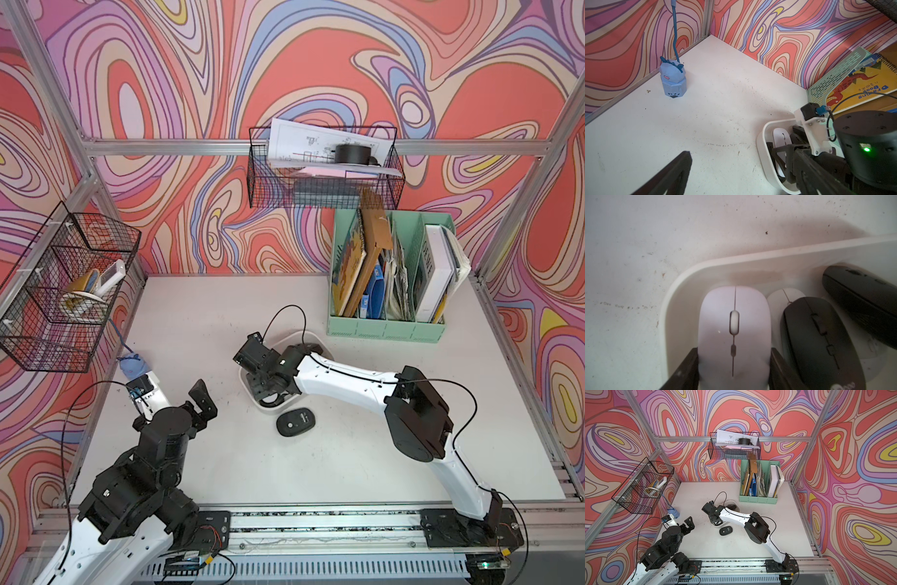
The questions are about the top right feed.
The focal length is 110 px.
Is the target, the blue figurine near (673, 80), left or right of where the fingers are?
left
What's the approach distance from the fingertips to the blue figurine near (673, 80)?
approximately 7.9 inches
